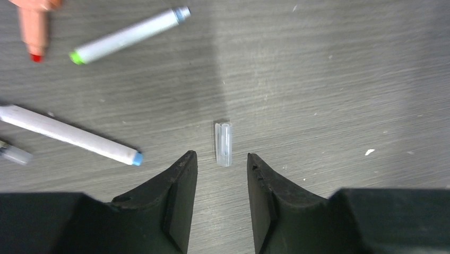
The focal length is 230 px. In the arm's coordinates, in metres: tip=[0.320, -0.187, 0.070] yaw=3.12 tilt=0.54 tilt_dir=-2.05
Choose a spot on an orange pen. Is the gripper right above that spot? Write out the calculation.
Orange pen: at (32, 26)
Going straight down, the gripper lands at: (205, 126)
Error right in the picture ≈ -0.102 m
Error up in the picture ≈ 0.079 m
Picture right, in the arm's axes = (cos(yaw), sin(yaw)) = (cos(3.12), sin(3.12)) = (-1.000, 0.022)
Picture up, in the arm's axes = (-sin(yaw), cos(yaw)) = (-0.022, -1.000)
Move = error right * picture right + error up * picture up = -0.102 * (-1.000, 0.022) + 0.079 * (-0.022, -1.000) = (0.100, -0.081) m
Target = tip + move = (0.320, -0.187) + (0.100, -0.081) = (0.420, -0.268) m
Length of the move = sqrt(0.100^2 + (-0.081)^2) = 0.129 m
Lined up (within 0.02 m)? 0.129 >= 0.02, so no
